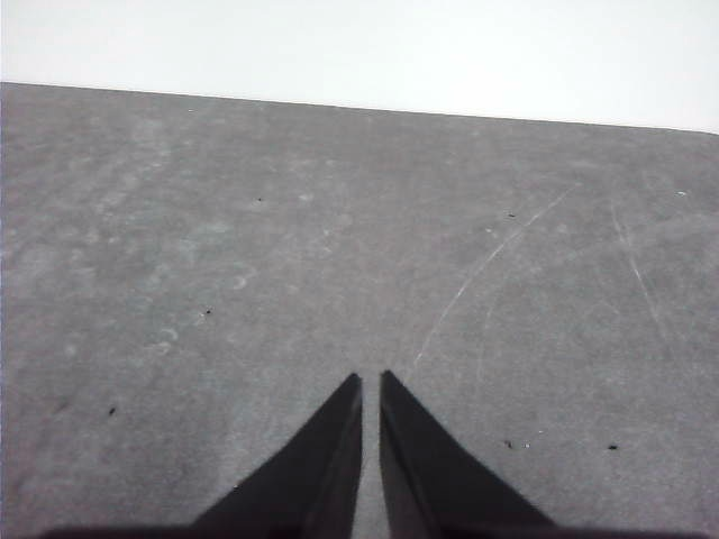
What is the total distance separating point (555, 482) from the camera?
23.9cm

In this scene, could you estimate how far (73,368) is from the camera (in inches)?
10.72

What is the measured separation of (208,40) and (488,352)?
0.549 metres

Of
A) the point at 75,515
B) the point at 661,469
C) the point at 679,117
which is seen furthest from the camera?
the point at 679,117

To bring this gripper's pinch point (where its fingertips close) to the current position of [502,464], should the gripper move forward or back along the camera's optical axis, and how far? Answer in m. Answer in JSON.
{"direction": "forward", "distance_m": 0.121}

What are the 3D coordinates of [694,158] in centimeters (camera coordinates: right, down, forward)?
(40.0, -13.4, 62.3)

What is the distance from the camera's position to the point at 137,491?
0.219m

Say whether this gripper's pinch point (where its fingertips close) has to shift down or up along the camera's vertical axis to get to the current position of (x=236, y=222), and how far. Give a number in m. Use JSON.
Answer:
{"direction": "up", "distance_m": 0.067}

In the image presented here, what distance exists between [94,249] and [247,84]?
1.264 feet

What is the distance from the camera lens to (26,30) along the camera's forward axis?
2.087 ft

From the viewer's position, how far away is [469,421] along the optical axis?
0.865 feet

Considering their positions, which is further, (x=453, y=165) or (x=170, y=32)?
(x=170, y=32)

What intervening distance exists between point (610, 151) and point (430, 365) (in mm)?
465

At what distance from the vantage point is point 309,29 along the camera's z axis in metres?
0.634

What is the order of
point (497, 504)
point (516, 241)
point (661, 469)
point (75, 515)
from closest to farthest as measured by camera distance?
point (497, 504) < point (75, 515) < point (661, 469) < point (516, 241)

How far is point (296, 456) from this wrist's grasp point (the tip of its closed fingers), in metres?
0.042

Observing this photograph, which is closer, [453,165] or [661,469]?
[661,469]

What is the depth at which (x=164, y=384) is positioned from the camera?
26.9cm

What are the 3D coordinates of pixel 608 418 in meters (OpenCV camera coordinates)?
(0.128, 0.081, 0.273)

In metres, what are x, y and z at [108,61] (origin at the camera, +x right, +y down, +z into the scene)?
(-0.336, -0.268, 0.657)

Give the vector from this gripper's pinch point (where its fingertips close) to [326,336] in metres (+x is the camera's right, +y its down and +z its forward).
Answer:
(-0.027, 0.012, 0.186)

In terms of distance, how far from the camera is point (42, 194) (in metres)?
0.427

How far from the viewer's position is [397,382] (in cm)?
11.5

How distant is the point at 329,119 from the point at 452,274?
350 mm

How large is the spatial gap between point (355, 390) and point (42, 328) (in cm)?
26.3

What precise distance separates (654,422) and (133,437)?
0.267 meters

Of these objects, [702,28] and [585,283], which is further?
[702,28]
